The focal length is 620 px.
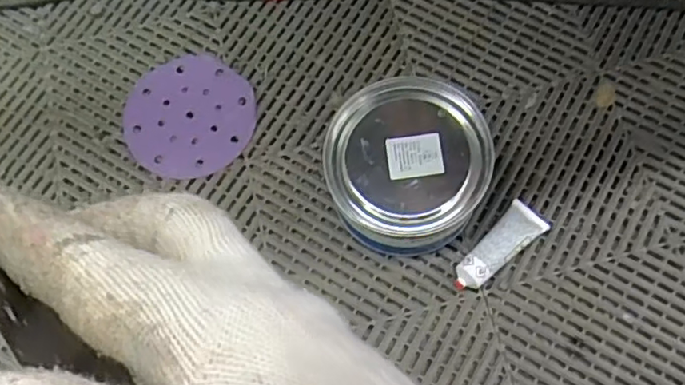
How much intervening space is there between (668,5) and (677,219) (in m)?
0.233

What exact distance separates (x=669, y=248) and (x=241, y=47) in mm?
486

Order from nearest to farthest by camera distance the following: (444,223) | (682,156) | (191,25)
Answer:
(444,223)
(682,156)
(191,25)

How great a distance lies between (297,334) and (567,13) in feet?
2.062

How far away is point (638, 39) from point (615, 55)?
31mm

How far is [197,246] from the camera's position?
17.9 cm

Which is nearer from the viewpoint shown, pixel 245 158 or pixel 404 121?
pixel 404 121

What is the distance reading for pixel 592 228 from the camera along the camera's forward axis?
0.608 metres

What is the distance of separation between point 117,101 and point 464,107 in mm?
372

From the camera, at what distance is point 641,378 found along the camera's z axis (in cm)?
56.5

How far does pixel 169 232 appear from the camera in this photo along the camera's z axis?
184mm

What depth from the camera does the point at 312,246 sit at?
63.1 cm

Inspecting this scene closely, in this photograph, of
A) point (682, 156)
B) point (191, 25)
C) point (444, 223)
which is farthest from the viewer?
point (191, 25)

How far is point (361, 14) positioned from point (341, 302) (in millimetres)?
314

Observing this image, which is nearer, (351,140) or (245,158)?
(351,140)

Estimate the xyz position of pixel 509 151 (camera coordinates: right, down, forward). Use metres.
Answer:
(0.173, -0.043, 0.640)

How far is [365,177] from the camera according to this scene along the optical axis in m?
0.563

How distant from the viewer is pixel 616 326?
580 millimetres

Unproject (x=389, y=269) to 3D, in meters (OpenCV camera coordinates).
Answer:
(0.047, 0.077, 0.621)

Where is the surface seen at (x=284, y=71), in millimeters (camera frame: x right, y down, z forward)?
(-63, -131, 681)

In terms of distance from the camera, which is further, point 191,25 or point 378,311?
point 191,25

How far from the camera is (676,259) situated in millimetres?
590

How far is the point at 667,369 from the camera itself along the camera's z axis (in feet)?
1.847
